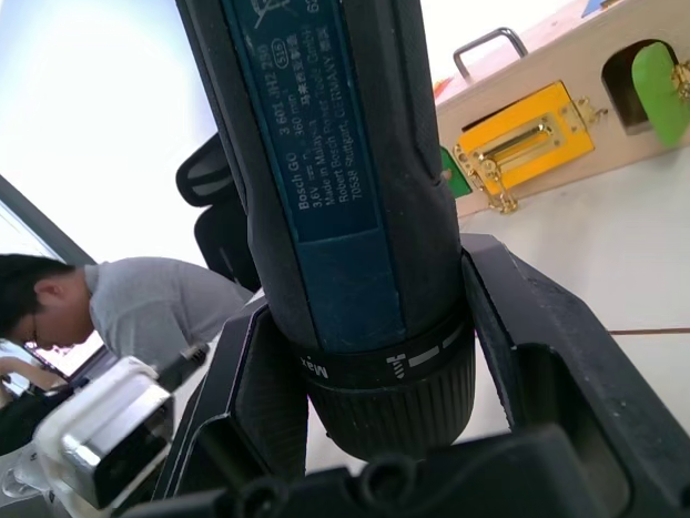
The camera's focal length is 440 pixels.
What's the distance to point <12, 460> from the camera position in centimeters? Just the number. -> 15.6
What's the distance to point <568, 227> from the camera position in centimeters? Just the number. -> 36.5
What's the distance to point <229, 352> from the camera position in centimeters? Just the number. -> 7.1
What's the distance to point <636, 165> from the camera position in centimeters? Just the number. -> 37.9
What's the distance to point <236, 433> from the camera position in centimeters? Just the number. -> 6.0
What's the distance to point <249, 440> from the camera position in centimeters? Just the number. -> 6.1
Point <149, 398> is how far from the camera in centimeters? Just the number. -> 14.5
